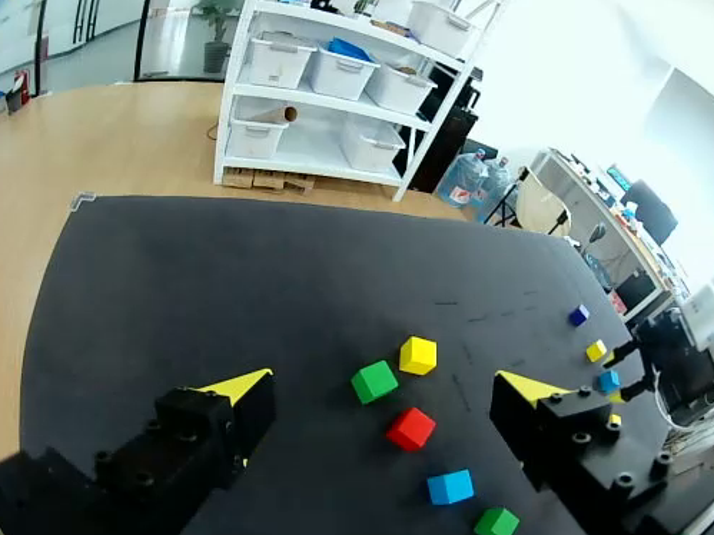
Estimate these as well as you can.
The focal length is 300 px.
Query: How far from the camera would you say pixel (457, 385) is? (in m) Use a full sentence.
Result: The estimated depth of pixel (457, 385) from the camera is 0.322 metres.
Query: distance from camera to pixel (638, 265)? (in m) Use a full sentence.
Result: Pixel (638, 265) lies at roughly 1.996 metres from the camera.
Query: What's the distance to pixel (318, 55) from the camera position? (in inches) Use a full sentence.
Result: The estimated depth of pixel (318, 55) from the camera is 44.7 inches.
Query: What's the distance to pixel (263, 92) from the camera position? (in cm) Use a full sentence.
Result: Pixel (263, 92) appears at a camera distance of 114.3 centimetres.
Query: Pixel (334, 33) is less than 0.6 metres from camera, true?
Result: no
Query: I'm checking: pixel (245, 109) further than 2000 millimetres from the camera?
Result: no
